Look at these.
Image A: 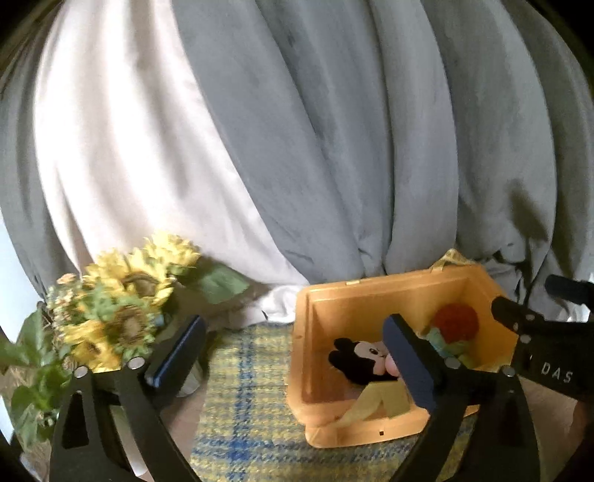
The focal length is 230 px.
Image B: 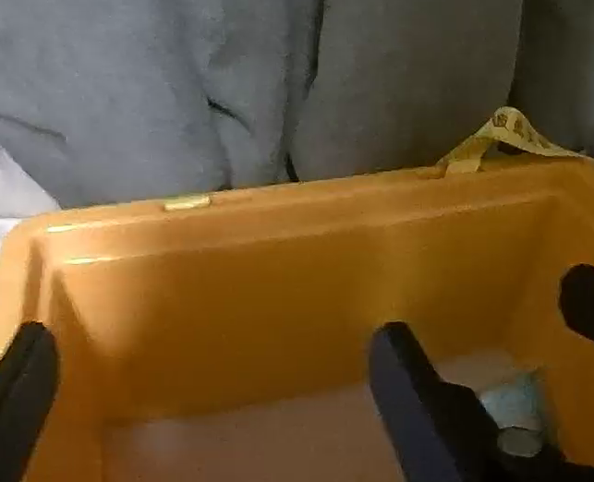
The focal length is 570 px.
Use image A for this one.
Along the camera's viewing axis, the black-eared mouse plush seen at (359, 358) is 25.2 cm out.
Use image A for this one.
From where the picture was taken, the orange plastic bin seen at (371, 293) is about 30.6 cm away.
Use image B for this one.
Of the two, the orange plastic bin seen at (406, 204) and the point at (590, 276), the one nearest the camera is the point at (590, 276).
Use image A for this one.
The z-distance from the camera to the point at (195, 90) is 27.9 cm.
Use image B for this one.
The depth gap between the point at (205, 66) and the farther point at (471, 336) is 7.4 cm.
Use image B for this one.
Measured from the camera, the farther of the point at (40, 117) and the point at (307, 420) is the point at (307, 420).
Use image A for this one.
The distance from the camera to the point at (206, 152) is 33.4 cm.
